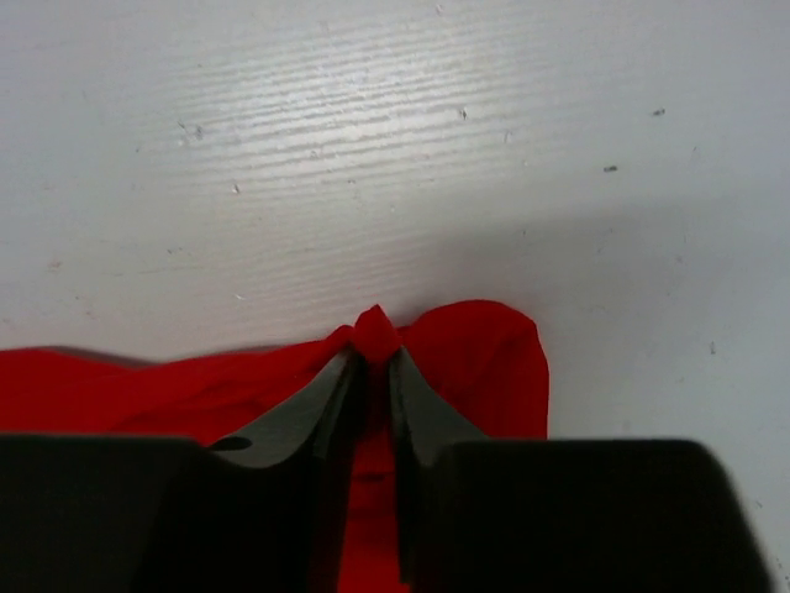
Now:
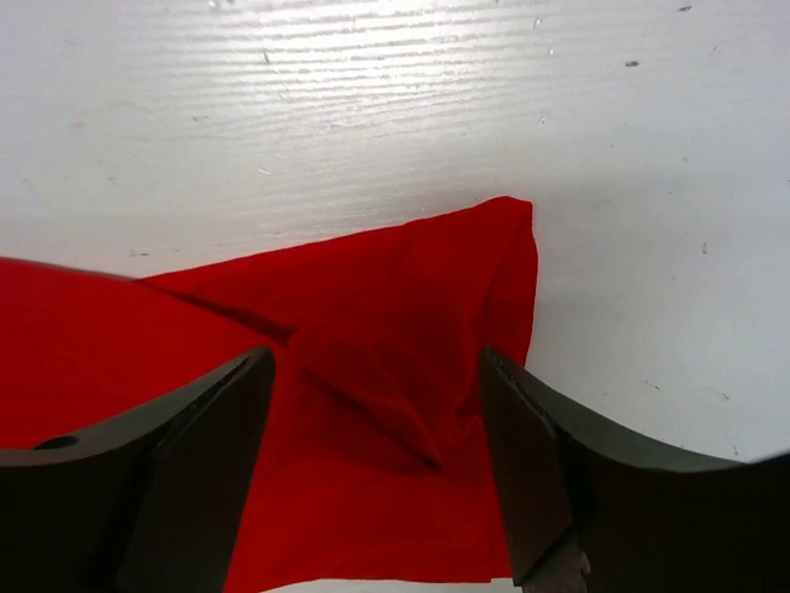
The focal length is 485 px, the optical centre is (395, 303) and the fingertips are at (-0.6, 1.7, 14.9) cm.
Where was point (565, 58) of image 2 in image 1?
[541, 168]
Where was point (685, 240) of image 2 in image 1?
[690, 341]
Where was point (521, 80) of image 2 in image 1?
[497, 192]
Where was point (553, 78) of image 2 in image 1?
[530, 188]
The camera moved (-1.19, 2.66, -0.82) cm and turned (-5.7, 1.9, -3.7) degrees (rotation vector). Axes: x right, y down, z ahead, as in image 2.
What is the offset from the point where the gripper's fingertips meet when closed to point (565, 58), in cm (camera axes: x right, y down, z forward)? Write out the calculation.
In image 1: (541, 168)
Lens distortion: small
Corrected for the turn = (541, 168) rotated by (5.7, -1.9, 3.7) degrees = (538, 126)
Parallax in y = 126 - 58 = 68 px
Pixels from centre = 126 - 303 = -177 px
Depth = (focal length · move down - pixels from centre · move ahead) / parallax = (485 · 2.66 - (-177) · (-0.82)) / 68 = (1290.1 - 145.14) / 68 = 1144.96 / 68 = 16.8 cm
Right of the camera ≈ 6.0 cm
Down from the camera ≈ -8.6 cm
Offset = (right, down, depth) - fingertips = (6.0, -8.6, 16.8) - (-0.6, 1.7, 14.9) = (6.6, -10.3, 1.9) cm
Would the fingertips close on that exact spot? no
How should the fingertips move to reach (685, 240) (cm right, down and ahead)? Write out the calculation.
In image 1: (690, 341)
Lens distortion: small
Corrected for the turn = (690, 341) rotated by (5.7, -1.9, 3.7) degrees = (666, 310)
Parallax in y = 310 - 240 = 70 px
Pixels from centre = 310 - 303 = 7 px
Depth = (focal length · move down - pixels from centre · move ahead) / parallax = (485 · 2.66 - 7 · (-0.82)) / 70 = (1290.1 - (-5.74)) / 70 = 1295.84 / 70 = 18.5 cm
Right of the camera ≈ 11.2 cm
Down from the camera ≈ -2.5 cm
Offset = (right, down, depth) - fingertips = (11.2, -2.5, 18.5) - (-0.6, 1.7, 14.9) = (11.8, -4.2, 3.6) cm
Would the fingertips close on that exact spot? no
